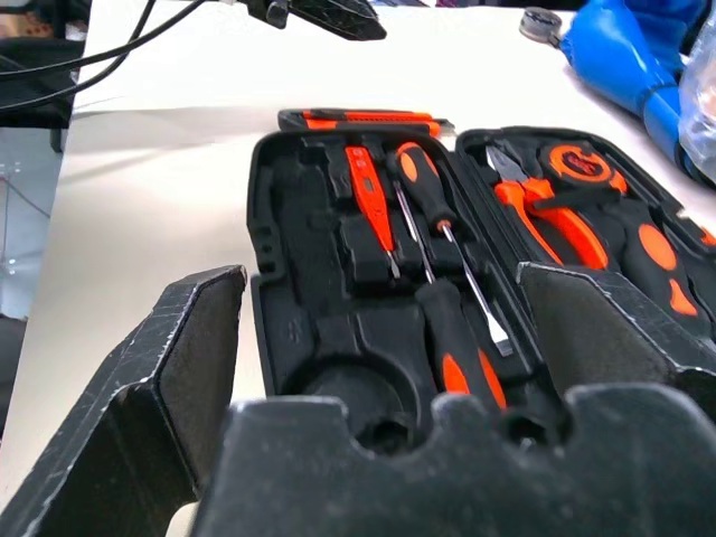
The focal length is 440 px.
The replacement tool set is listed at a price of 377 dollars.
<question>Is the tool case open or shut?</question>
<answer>The tool case is open.</answer>
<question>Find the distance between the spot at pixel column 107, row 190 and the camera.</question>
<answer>11.5 in</answer>
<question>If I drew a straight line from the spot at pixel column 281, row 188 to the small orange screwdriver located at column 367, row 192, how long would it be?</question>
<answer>2.3 in</answer>
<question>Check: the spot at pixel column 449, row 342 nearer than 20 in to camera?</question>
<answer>Yes</answer>
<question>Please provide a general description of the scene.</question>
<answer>A black tool case holding orange and black hand tools, including screwdrivers and pliers, rests on a pale tabletop. Dark gripper parts occupy the foreground, while black cables and a glossy blue object are visible towards the top of the view.</answer>
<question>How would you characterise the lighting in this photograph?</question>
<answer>The scene is brightly lit, with the pale work surface appearing almost washed out in places.</answer>
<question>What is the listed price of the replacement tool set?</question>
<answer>377 dollars</answer>
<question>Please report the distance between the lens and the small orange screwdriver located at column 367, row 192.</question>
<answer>11.4 in</answer>
